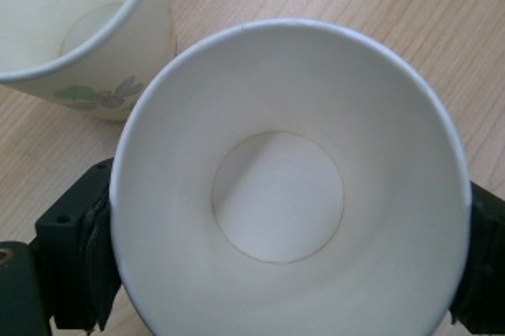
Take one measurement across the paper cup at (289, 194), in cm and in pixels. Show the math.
Actual span ≈ 7.4 cm
Edge pixels: (111, 194), (469, 194)
Span in pixels = 469 − 111 = 358 px
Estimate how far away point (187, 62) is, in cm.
8.0
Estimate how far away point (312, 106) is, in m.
0.105
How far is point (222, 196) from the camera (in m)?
0.135
